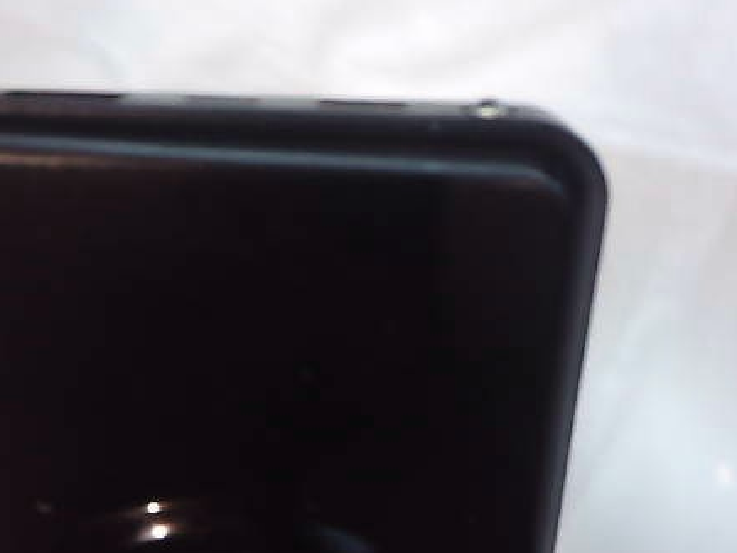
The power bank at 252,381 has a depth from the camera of 7.7 cm.
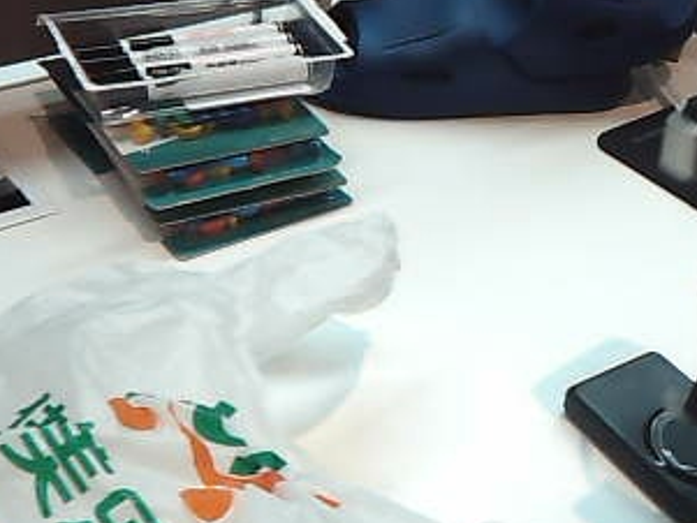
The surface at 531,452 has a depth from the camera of 53.1 cm.
